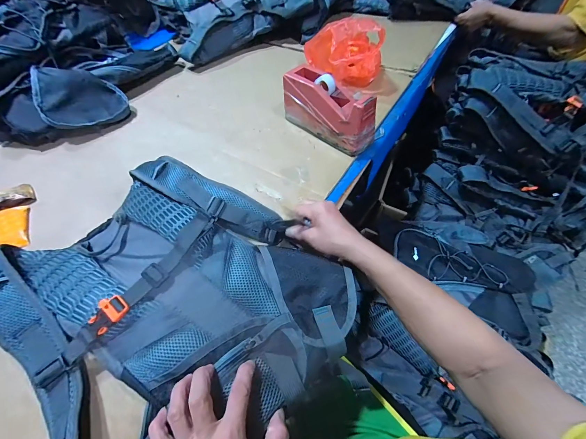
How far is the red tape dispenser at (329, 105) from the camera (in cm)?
52.0
